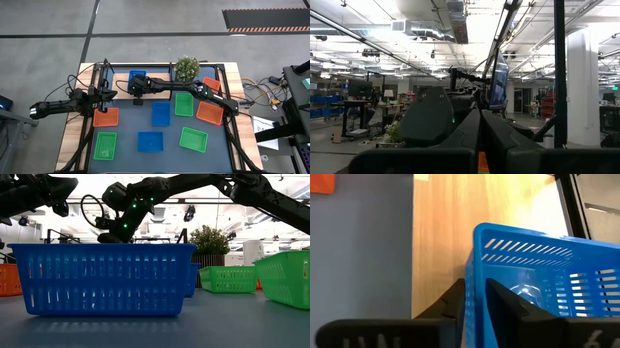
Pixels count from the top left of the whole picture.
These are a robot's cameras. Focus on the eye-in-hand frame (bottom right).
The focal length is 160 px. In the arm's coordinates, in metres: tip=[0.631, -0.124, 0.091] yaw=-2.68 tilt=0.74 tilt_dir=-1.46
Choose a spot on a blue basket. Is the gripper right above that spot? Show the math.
Blue basket: at (538, 275)
Going straight down, the gripper lands at: (453, 296)
Offset right in the image: about 0.090 m
Offset up in the image: about 0.023 m
Image right, in the arm's axes = (cos(yaw), sin(yaw)) = (cos(-2.68), sin(-2.68)) = (-0.895, -0.445)
Image up, in the arm's axes = (-sin(yaw), cos(yaw)) = (0.445, -0.895)
Move = offset right * image right + offset up * image up = 0.090 * (-0.895, -0.445) + 0.023 * (0.445, -0.895) = (-0.070, -0.061) m
New position = tip + move = (0.631, -0.124) + (-0.070, -0.061) = (0.561, -0.185) m
Distance to move = sqrt((-0.070)^2 + (-0.061)^2) = 0.093 m
Lined up (within 0.02 m)? 0.093 >= 0.02, so no
